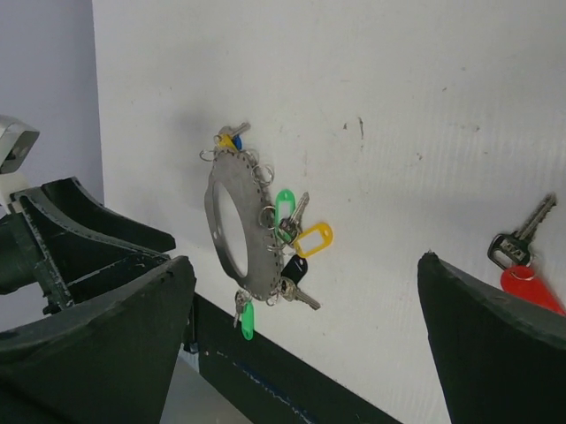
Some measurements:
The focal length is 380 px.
**Question:** After a vertical flip (top swapped with bottom), which half of the image would the red key near (522, 284) be in, right or left?
**Answer:** right

**Question:** If the red key near (522, 284) and the yellow-tagged key near (314, 240) were packed into a tray keeping their left-to-right order from the photo, which end would the red key near (522, 284) go in, right or left?
**Answer:** right

**Question:** If a depth map placed the black-tagged key near (295, 268) at the distance where the red key near (522, 284) really is, would the mapped distance for the black-tagged key near (295, 268) be too high or too low?
**Answer:** too low

**Question:** If a cord tied at the lens exactly reached the green tag near (248, 317), would it be too short for the red key near (522, 284)?
**Answer:** no

